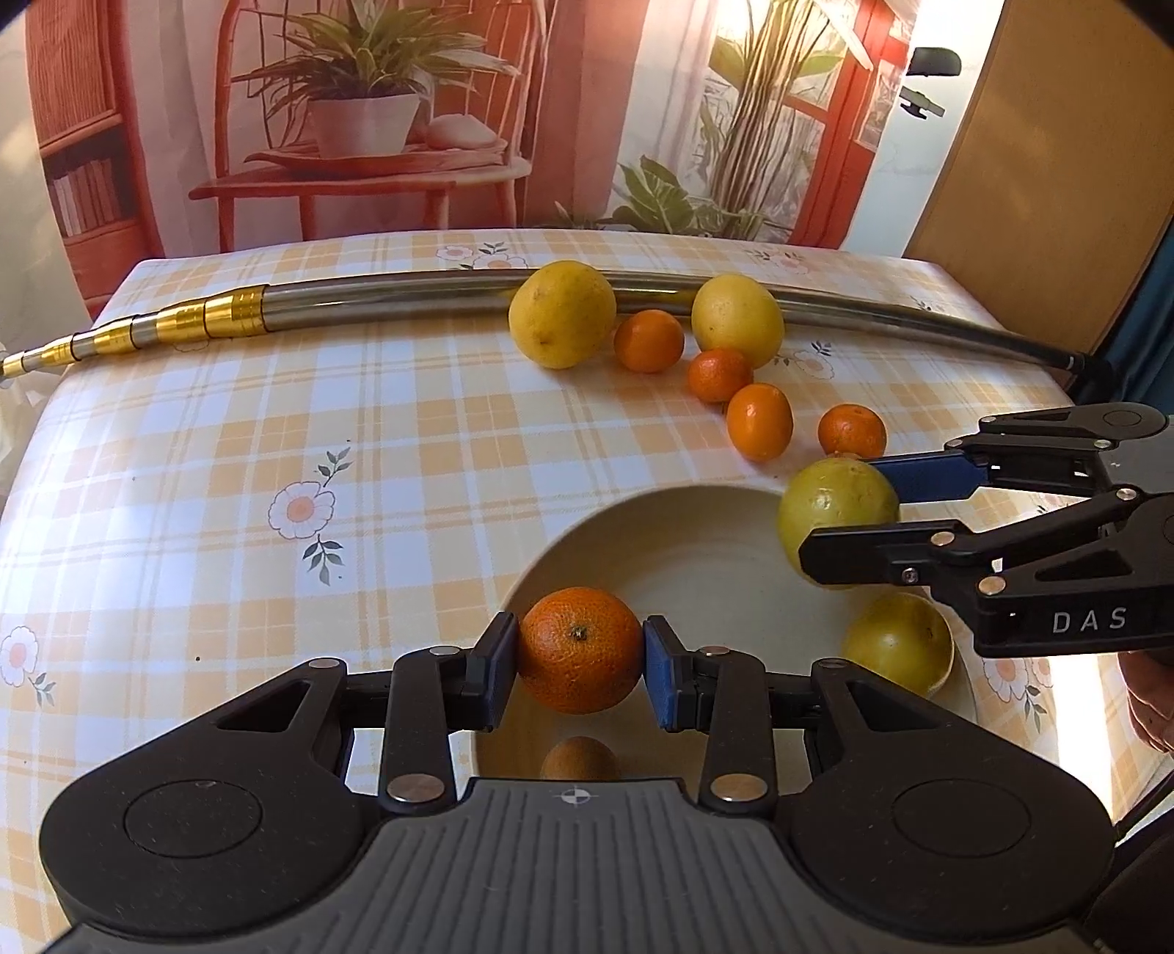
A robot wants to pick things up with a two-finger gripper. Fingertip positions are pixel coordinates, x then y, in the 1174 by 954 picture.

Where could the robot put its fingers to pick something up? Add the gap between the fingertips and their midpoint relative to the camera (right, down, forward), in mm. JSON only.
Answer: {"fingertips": [[704, 412], [801, 464]], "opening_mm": 57, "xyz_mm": [91, -30, 272]}

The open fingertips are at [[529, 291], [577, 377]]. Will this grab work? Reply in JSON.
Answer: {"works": true}

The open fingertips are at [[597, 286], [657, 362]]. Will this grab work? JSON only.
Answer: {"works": false, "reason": "slips"}

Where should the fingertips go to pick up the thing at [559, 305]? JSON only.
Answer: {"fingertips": [[483, 335], [635, 322]]}

